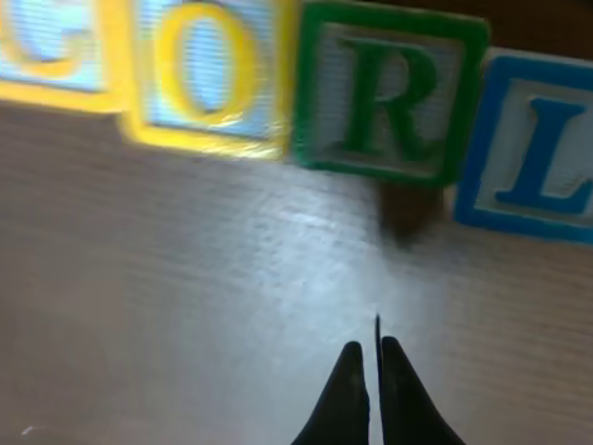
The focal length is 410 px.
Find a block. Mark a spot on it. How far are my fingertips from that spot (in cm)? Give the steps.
Where the fingertips would meet: at (358, 374), depth ≈ 9.5 cm
Block: at (573, 113), depth ≈ 6.6 cm
Ahead = object depth − fingertip depth = 6.6 − 9.5 = -2.9 cm
Right of the fingertips ≈ 3.5 cm
Down from the fingertips ≈ -5.3 cm
Distance = √(ahead² + right² + down²) = √((-2.9)² + 3.5² + (-5.3)²) = 7.0 cm
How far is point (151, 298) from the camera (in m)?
0.13
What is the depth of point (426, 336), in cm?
12.7
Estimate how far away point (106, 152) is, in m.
0.11
